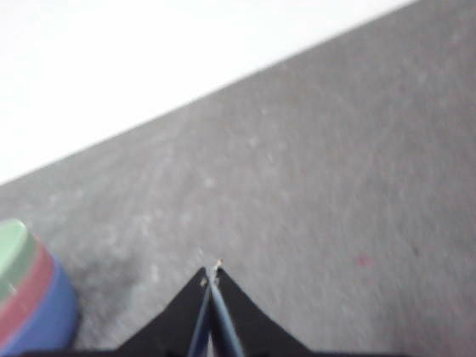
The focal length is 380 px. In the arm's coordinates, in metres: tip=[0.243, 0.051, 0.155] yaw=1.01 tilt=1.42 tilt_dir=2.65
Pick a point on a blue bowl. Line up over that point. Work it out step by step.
Blue bowl: pixel (52, 319)
Spot straight below the gripper: below the image
Offset right in the image ≈ -0.187 m
Offset up in the image ≈ 0.128 m
Image right, in the arm's axes = (cos(yaw), sin(yaw)) = (cos(1.01), sin(1.01)) = (0.532, 0.847)
Image up, in the arm's axes = (-sin(yaw), cos(yaw)) = (-0.847, 0.532)
Move = offset right · image right + offset up · image up = -0.187 · (0.532, 0.847) + 0.128 · (-0.847, 0.532) = (-0.208, -0.090) m
New position = tip + move = (0.243, 0.051) + (-0.208, -0.090) = (0.035, -0.039) m
Length of the move = √((-0.208)² + (-0.090)²) = 0.227 m
Lined up before the move (within 0.02 m)? 0.227 ≥ 0.02, so no
